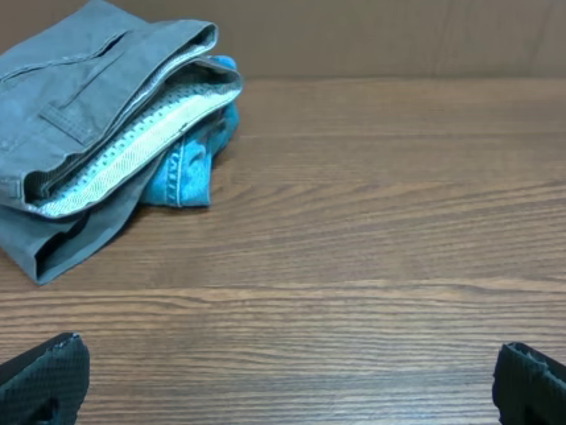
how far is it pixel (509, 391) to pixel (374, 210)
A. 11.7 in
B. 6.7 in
A. 11.7 in
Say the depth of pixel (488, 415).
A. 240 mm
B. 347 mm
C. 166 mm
A. 240 mm
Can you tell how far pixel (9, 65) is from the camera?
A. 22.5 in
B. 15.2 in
B. 15.2 in
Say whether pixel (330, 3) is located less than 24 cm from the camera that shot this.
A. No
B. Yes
A. No
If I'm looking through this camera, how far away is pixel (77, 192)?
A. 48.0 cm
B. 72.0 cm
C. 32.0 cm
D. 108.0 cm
C. 32.0 cm
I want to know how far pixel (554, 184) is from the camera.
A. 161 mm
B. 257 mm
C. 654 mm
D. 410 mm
D. 410 mm
